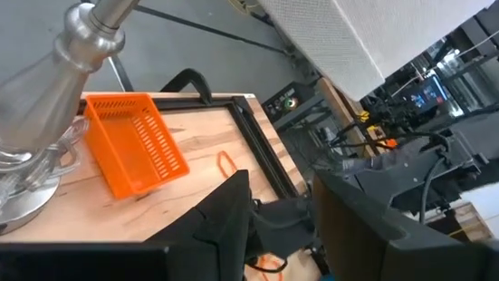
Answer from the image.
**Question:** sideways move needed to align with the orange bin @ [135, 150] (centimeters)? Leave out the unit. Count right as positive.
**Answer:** -21.0

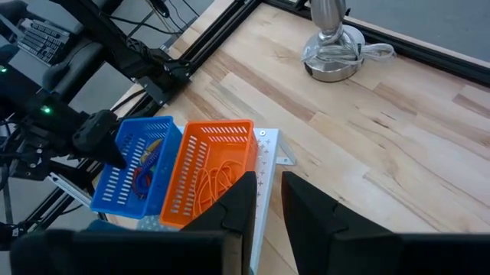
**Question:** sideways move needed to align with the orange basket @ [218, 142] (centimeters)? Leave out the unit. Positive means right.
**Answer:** -5.4

